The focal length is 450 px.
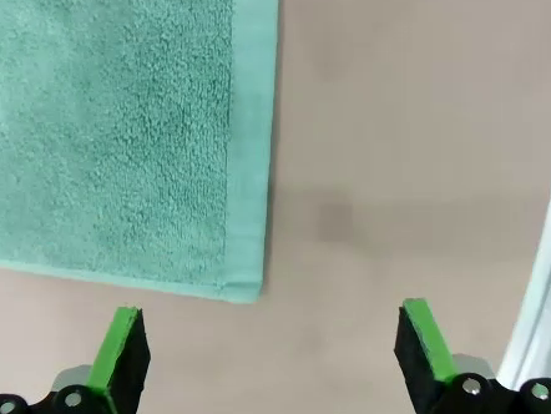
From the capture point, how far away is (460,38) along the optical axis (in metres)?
0.18

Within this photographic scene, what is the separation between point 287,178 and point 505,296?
135mm

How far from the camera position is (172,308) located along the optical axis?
23.6 centimetres

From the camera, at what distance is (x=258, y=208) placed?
0.698ft

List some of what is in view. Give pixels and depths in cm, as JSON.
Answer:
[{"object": "tan table", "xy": [410, 107], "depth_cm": 19.2}]

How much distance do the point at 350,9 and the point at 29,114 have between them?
164 mm

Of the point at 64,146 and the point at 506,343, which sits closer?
the point at 64,146

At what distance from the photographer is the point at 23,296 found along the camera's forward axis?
0.796ft

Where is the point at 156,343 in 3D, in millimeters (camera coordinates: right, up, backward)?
(-68, -78, -245)

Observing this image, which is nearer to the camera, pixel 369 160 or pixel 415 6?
pixel 415 6

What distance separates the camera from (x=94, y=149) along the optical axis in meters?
0.21

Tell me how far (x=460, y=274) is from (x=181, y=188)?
0.15 meters

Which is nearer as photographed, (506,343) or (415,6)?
(415,6)

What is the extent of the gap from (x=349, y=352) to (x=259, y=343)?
4.9 cm

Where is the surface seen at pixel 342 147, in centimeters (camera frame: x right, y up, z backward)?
(3.0, 2.6, -20.1)

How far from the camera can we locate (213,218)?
21.6 cm

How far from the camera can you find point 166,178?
210 millimetres

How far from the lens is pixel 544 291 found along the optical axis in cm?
37.3
